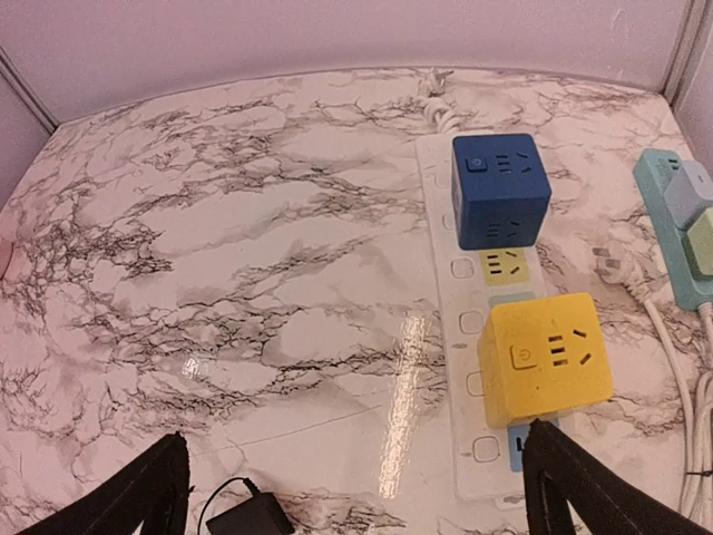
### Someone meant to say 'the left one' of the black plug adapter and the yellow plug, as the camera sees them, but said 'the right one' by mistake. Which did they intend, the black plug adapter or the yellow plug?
the black plug adapter

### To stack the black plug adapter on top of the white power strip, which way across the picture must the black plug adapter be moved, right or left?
right

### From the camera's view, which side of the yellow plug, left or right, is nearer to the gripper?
left

